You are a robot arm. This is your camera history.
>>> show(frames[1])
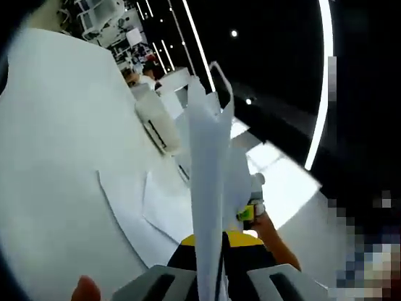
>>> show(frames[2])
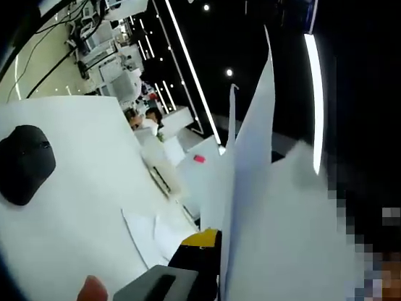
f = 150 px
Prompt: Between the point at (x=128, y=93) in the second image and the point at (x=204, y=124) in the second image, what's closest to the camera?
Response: The point at (x=128, y=93) in the second image.

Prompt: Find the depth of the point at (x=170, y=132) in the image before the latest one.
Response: 0.92 m.

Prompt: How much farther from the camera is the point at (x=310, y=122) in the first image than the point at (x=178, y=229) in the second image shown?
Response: 1.58 m.

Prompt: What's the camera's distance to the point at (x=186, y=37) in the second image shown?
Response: 3.38 m.

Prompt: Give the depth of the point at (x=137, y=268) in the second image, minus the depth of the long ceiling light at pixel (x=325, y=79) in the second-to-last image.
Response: -1.02 m.

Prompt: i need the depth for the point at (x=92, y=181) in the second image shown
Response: 0.21 m.

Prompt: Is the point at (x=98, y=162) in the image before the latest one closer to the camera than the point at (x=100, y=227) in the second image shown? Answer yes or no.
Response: No.

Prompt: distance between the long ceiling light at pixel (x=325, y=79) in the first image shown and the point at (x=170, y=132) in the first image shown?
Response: 1.81 m.

